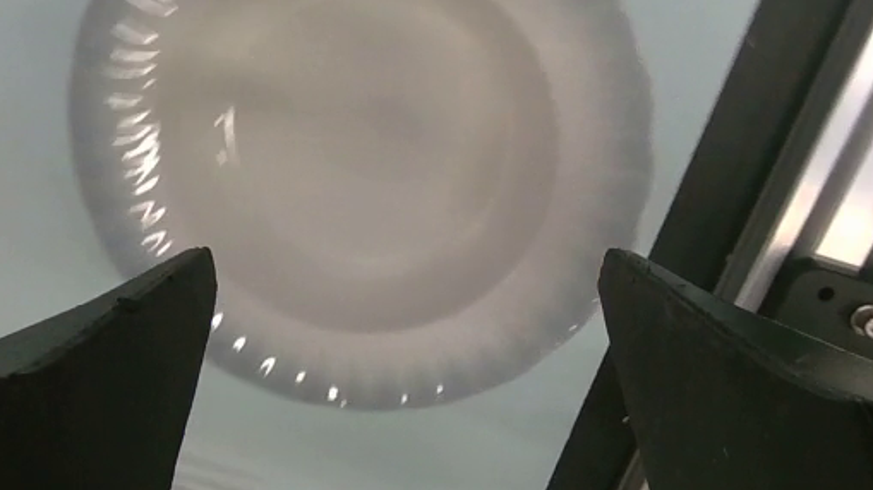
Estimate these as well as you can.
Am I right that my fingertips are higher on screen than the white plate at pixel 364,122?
no
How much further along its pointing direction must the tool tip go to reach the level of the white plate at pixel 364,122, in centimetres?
10.3 cm
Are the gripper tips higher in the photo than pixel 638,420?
yes
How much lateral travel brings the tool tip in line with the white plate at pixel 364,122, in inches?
0.6 in left
